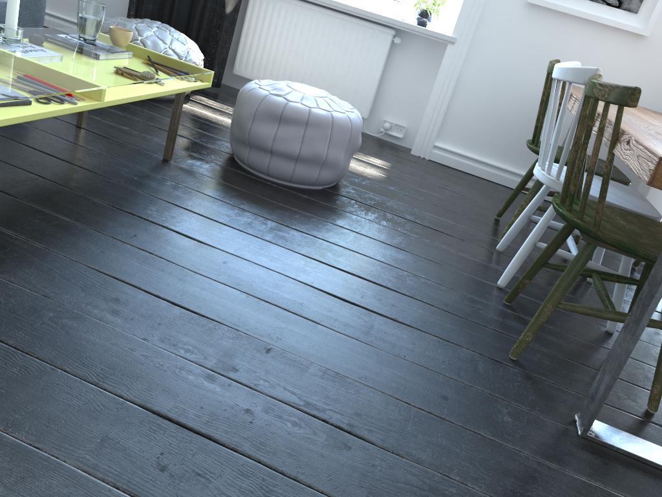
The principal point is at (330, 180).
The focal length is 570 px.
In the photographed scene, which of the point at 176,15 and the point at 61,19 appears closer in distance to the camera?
the point at 176,15

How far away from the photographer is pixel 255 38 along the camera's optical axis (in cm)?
382

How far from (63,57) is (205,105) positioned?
6298 mm

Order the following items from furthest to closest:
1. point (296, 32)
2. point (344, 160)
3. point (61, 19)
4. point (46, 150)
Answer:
point (61, 19) → point (296, 32) → point (344, 160) → point (46, 150)

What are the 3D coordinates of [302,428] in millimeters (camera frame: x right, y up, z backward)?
(-59, -509, -1169)

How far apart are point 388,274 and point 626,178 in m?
1.21

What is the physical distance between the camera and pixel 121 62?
8.67m

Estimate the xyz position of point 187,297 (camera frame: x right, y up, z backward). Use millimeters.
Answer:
(-377, -306, -1492)

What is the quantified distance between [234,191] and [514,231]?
1.18m

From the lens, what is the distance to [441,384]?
145 cm

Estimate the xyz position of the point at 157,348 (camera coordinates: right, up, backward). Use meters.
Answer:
(-0.39, -0.37, -1.27)

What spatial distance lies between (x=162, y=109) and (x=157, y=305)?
1.81 meters

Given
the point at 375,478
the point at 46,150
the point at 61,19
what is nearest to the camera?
the point at 375,478

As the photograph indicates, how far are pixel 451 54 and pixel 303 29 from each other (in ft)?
3.19

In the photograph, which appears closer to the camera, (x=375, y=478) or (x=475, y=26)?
(x=375, y=478)

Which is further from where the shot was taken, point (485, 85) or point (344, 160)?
point (485, 85)

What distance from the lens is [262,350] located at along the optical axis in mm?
1371

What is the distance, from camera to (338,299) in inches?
67.3

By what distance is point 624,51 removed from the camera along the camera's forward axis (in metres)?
3.25

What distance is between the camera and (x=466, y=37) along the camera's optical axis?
343 cm

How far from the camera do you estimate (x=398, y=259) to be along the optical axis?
2.09 metres

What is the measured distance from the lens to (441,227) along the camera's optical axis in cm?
254

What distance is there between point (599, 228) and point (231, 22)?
2.77 meters
